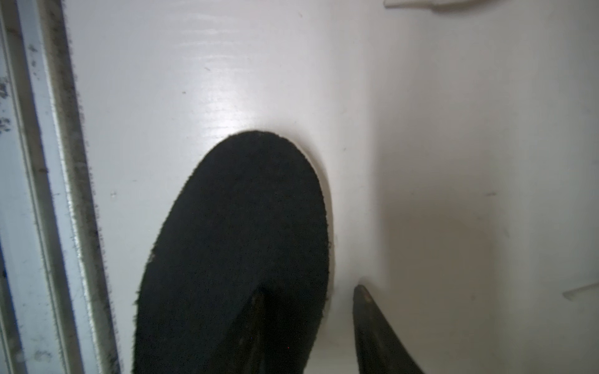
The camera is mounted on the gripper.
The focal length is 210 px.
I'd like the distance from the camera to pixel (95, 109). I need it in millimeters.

The camera is 100 millimeters from pixel (95, 109).

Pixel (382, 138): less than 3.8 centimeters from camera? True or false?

False.

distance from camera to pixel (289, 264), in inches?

Somewhere near 3.4 inches.

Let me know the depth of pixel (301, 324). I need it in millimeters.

Approximately 87 millimeters.

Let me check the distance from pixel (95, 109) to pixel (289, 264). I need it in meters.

Straight line: 0.114 meters.

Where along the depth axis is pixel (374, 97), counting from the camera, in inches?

I'd estimate 3.6 inches.

